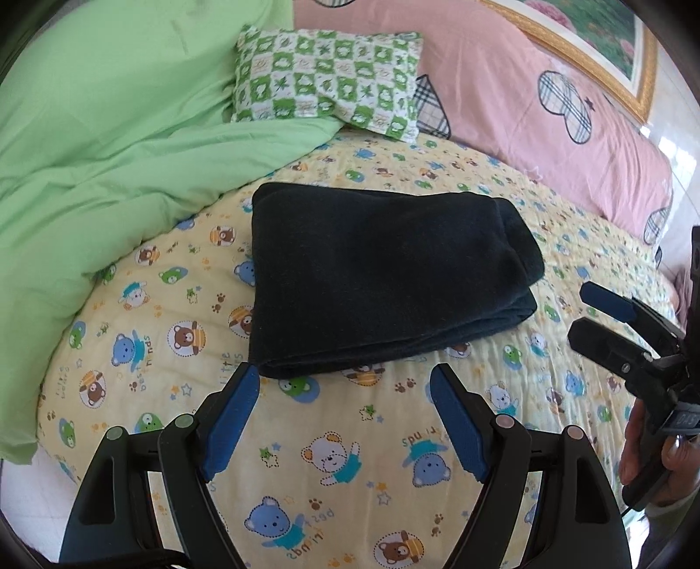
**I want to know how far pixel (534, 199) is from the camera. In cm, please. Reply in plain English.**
The distance from the camera to pixel (534, 199) is 44.6 centimetres.

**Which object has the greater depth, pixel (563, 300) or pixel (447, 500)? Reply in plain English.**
Looking at pixel (563, 300) and pixel (447, 500), the one further back is pixel (563, 300).

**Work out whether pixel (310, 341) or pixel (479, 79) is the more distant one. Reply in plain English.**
Checking pixel (310, 341) against pixel (479, 79), the farther from the camera turns out to be pixel (479, 79).

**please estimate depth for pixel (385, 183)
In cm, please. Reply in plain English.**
The camera is separated from pixel (385, 183) by 37.7 centimetres.

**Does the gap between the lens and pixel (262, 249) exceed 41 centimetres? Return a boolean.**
false

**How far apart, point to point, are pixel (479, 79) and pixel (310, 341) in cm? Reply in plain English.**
Going straight from pixel (479, 79) to pixel (310, 341) covers 60.9 centimetres.

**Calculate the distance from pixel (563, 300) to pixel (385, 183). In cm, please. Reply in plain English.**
Measured point to point, pixel (563, 300) and pixel (385, 183) are 31.0 centimetres apart.

